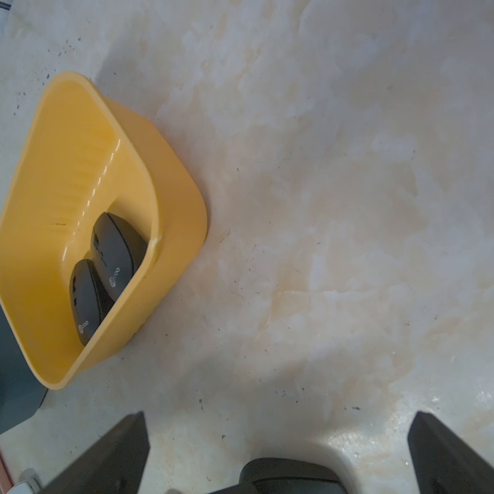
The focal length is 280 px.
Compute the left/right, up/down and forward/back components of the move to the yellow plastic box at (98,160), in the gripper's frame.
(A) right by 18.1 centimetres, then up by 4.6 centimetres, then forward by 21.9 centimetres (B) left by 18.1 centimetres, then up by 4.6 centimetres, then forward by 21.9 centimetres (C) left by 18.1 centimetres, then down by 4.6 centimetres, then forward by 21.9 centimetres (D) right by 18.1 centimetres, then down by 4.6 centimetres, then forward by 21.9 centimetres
(B) left by 18.1 centimetres, then up by 4.6 centimetres, then forward by 21.9 centimetres
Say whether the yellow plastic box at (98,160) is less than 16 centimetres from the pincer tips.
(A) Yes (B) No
(B) No
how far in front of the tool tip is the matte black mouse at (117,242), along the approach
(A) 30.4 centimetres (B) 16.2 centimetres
(B) 16.2 centimetres
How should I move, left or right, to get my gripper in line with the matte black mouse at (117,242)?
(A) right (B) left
(B) left
